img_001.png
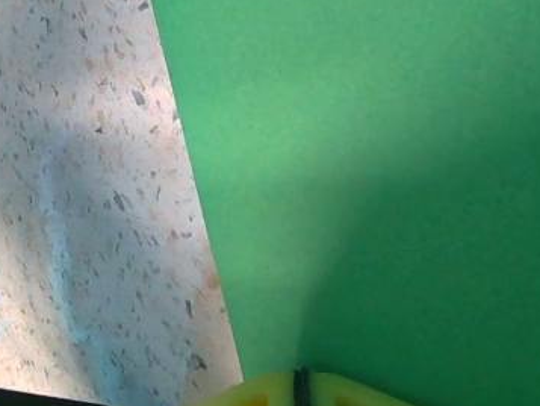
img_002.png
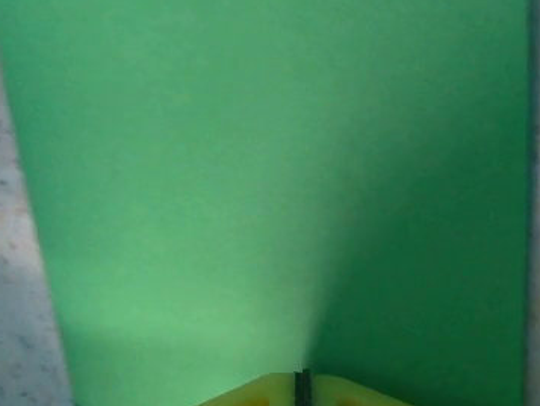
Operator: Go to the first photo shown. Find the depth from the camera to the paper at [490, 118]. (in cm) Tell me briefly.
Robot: The depth is 6.5 centimetres.
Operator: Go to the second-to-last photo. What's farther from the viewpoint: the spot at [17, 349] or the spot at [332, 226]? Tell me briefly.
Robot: Farther: the spot at [17, 349]
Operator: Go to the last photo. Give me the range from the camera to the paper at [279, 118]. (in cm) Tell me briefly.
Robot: Roughly 8.8 centimetres from the viewpoint.
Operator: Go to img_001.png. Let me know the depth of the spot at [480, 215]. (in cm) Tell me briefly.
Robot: Approximately 6.9 centimetres.
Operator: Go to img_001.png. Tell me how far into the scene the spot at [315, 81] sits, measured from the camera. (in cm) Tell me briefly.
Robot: I'd say 8.3 centimetres.
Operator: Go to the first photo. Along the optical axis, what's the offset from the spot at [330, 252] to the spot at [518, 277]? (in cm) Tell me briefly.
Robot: -2.1 centimetres.
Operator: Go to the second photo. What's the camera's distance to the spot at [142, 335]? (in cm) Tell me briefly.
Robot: That's 12.3 centimetres.
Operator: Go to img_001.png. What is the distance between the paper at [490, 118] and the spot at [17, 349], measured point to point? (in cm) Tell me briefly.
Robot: Close to 20.1 centimetres.
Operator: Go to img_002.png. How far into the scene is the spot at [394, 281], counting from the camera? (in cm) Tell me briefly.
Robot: 8.1 centimetres or so.
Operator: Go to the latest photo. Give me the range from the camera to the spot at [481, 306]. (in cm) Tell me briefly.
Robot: Depth: 7.4 centimetres.
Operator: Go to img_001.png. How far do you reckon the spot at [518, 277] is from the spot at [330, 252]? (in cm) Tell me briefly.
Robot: I'd say 2.9 centimetres.
